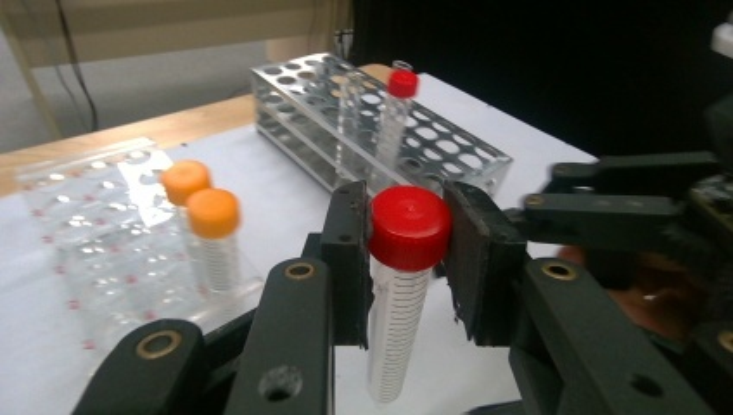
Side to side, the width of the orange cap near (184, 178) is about 0.8 inches.
